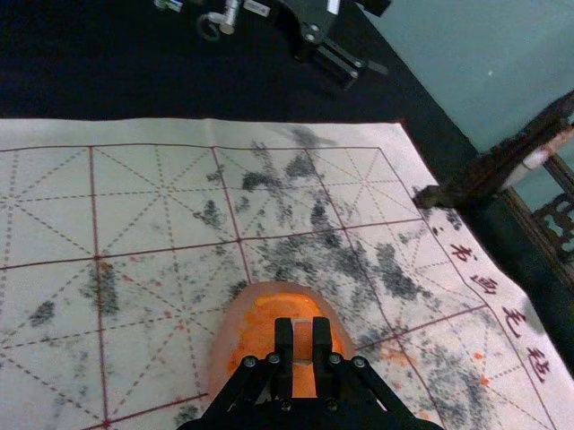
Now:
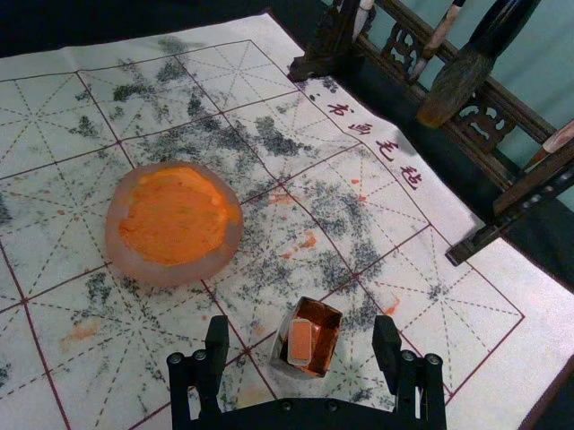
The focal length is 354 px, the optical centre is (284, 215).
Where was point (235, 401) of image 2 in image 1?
out of view
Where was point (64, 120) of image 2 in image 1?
[191, 201]
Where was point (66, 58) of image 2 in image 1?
[206, 130]
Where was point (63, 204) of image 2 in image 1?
[171, 304]
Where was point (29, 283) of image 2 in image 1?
[116, 400]
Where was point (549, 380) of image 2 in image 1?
out of view
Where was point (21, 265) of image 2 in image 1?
[114, 374]
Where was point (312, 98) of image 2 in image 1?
[435, 231]
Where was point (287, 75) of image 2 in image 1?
[412, 198]
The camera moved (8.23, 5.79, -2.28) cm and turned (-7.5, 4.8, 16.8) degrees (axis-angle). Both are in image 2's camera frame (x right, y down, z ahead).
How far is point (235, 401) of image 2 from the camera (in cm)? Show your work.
Same point in image 1: out of view, so can't triangulate
Depth ≈ 20.6 cm
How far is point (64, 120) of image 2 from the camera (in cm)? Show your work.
Same point in image 1: (191, 201)
Lens distortion: small
With the camera's turn undone = (191, 201) rotated by (7.5, -4.8, -16.8) degrees = (151, 187)
Parallax in x = 151 - 64 = 87 px
Pixels from centre = 151 - 284 = -133 px
Depth = (focal length · move right - pixels from centre · move ahead) / parallax = (354 · 8.23 - (-133) · (-2.28)) / 87 = (2913.42 - 303.24) / 87 = 2610.18 / 87 = 30.0 cm
